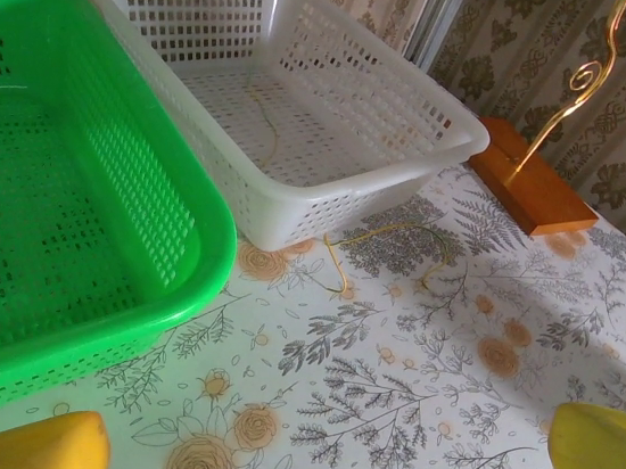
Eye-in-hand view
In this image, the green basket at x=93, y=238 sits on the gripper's left.
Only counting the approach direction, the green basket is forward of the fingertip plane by 23.9 cm.
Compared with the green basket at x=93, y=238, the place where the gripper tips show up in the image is lower.
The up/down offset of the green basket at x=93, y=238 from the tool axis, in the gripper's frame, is 5.3 cm down.
